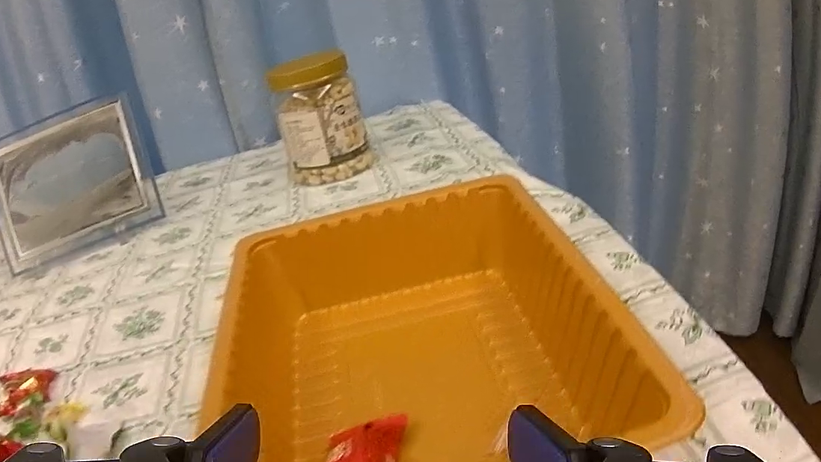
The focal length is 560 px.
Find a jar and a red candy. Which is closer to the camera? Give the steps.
Jar: pixel (320, 122), depth ≈ 59.7 cm
Red candy: pixel (362, 457), depth ≈ 26.3 cm
Comparison: 26.3 < 59.7
Answer: red candy
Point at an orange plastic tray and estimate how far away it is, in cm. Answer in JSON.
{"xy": [450, 308], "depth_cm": 39.4}
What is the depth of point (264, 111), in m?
0.851
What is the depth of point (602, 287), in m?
0.271
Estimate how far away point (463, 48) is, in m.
0.898
